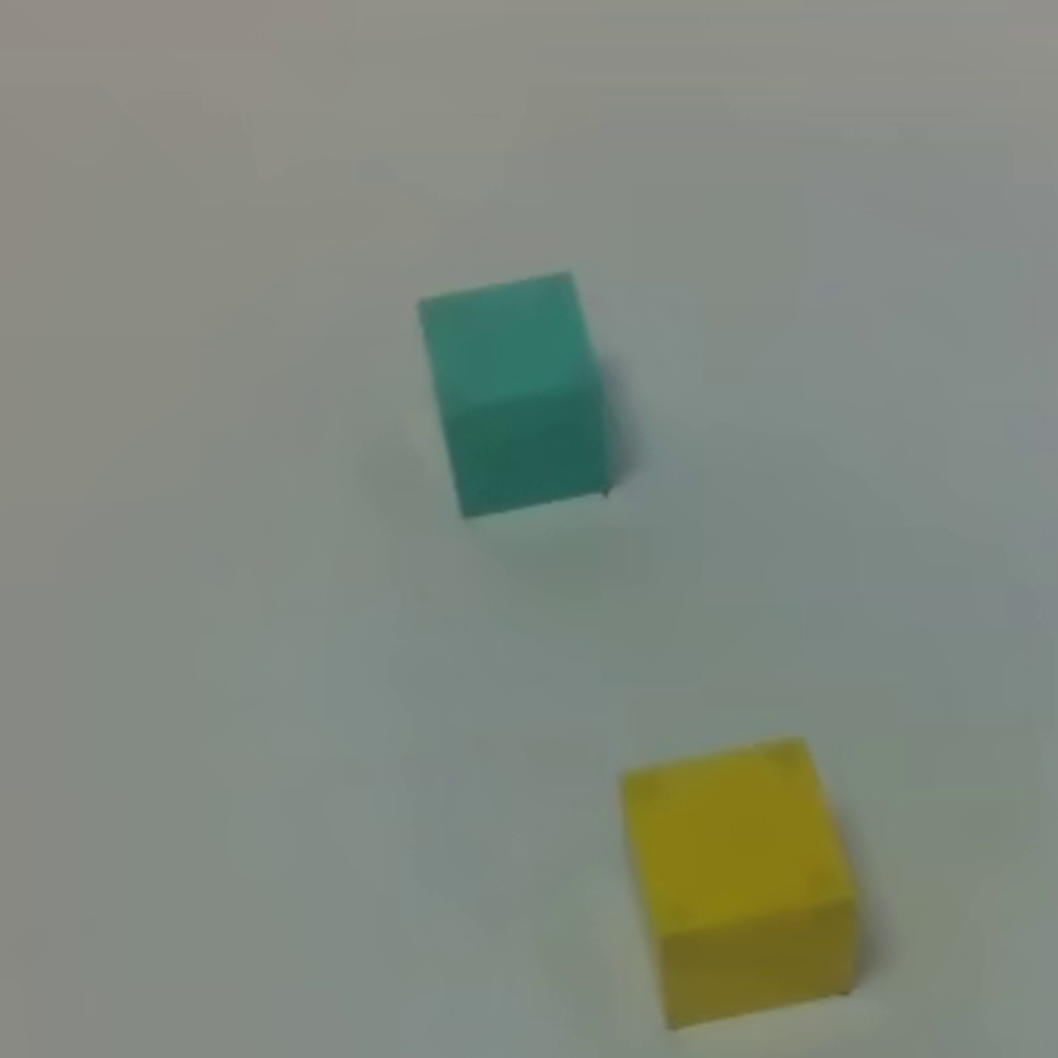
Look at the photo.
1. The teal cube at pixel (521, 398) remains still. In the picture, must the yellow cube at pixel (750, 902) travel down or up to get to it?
Up
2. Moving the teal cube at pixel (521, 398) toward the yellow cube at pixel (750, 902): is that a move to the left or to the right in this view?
Right
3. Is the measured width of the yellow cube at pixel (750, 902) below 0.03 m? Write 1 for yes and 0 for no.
0
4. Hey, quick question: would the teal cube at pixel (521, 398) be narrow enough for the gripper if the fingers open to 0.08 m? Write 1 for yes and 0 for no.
1
